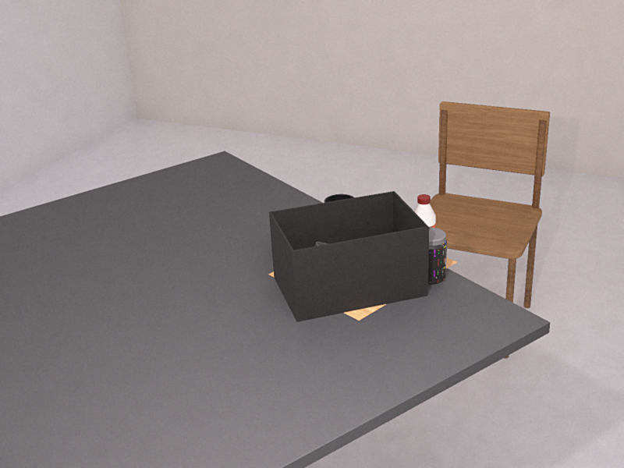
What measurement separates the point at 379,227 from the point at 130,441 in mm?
786

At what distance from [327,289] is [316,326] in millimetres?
81

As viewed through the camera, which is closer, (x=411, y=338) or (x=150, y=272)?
(x=411, y=338)

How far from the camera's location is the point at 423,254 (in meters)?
1.753

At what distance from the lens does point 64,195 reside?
4692 mm

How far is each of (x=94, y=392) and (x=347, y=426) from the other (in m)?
0.490

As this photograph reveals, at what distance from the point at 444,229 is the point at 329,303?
1432mm

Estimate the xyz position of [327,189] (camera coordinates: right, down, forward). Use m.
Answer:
(0.085, -0.247, 4.587)

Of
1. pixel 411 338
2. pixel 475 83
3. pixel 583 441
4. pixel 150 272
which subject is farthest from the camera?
pixel 475 83

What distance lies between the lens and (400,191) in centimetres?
452.2

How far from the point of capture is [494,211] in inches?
125.97

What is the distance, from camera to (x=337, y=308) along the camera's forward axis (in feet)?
5.741

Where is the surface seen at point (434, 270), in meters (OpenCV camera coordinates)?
(0.274, 0.081, 1.823)

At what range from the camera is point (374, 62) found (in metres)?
4.885

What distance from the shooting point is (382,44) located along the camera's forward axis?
4814 millimetres

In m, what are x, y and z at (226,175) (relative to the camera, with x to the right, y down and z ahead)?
(-0.257, -0.175, 2.466)

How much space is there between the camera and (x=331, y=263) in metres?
1.696

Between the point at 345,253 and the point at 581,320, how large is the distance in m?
1.944

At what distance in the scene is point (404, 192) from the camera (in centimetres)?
451.0

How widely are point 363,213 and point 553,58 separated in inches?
115.54

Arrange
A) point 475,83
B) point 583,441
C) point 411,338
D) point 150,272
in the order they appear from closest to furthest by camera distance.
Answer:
1. point 411,338
2. point 150,272
3. point 583,441
4. point 475,83

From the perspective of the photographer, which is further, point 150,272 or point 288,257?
point 150,272
